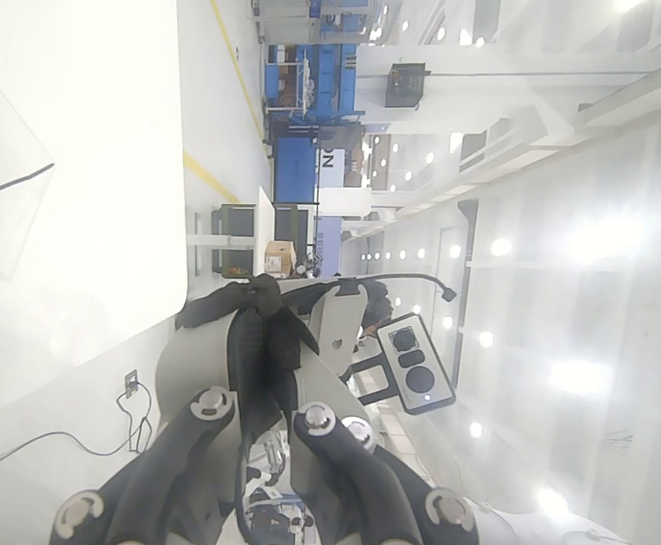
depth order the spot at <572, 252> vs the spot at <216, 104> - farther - the spot at <572, 252>
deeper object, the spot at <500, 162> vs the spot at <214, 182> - the spot at <500, 162>
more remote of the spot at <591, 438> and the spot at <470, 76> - the spot at <470, 76>
